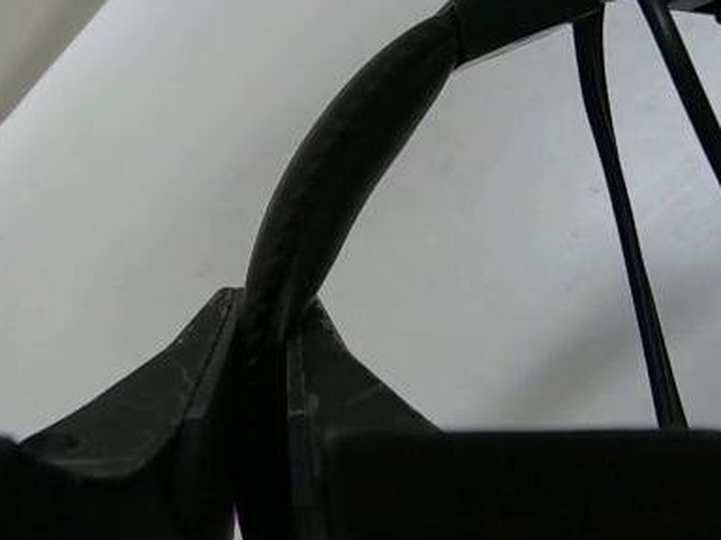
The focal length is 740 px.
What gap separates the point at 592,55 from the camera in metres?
0.14

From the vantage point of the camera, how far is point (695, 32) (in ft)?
1.16

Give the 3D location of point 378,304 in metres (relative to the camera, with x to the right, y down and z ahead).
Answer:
(0.009, 0.019, 0.409)

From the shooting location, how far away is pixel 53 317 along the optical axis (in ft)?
1.65

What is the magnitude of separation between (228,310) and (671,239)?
283 mm

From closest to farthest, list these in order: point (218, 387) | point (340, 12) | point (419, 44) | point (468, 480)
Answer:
point (468, 480) → point (218, 387) → point (419, 44) → point (340, 12)

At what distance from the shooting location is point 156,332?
46.7 centimetres

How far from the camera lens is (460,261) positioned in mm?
392

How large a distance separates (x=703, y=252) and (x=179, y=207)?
0.987 feet

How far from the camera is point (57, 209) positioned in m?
0.51

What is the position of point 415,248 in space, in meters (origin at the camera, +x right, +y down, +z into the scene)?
(0.029, -0.012, 0.402)

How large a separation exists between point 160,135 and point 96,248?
0.09 meters

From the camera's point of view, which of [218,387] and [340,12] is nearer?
[218,387]

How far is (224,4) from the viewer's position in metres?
0.46

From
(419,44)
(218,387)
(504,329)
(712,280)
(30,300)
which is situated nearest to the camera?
(218,387)

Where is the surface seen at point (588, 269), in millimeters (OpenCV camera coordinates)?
(111, -1, 367)

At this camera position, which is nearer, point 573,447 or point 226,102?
point 573,447

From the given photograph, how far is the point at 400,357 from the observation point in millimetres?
402

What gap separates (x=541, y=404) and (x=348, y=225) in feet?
0.92

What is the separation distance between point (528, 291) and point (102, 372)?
0.28 m

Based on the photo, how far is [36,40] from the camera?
51.3 cm

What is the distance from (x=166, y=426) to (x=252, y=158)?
1.246 ft

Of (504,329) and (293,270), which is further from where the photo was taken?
(504,329)
